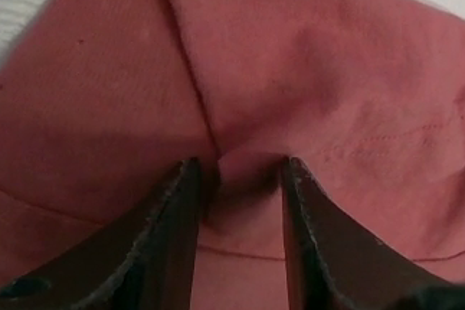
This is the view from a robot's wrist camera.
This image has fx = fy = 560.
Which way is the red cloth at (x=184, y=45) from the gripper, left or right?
Left.

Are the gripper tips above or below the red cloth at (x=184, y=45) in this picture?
Below.

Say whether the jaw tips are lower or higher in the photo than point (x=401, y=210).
Higher.

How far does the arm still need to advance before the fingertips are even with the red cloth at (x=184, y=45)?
Roughly 2.3 centimetres.

